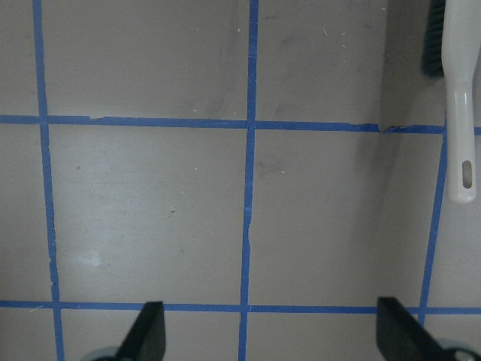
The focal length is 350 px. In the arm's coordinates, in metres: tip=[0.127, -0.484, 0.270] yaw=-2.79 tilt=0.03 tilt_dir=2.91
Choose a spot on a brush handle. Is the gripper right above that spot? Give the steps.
Brush handle: at (461, 31)
Going straight down, the gripper lands at: (248, 202)
Gap right in the image ≈ 0.214 m
Gap up in the image ≈ 0.177 m
Image right, in the arm's axes = (cos(yaw), sin(yaw)) = (cos(-2.79), sin(-2.79)) = (-0.939, -0.344)
Image up, in the arm's axes = (-sin(yaw), cos(yaw)) = (0.344, -0.939)
Move = gap right × image right + gap up × image up = 0.214 × (-0.939, -0.344) + 0.177 × (0.344, -0.939) = (-0.140, -0.240) m
Goal = tip + move = (0.127, -0.484) + (-0.140, -0.240) = (-0.013, -0.724) m
Distance to move = √((-0.140)² + (-0.240)²) = 0.278 m
Lined up (within 0.02 m)? 0.278 ≥ 0.02, so no
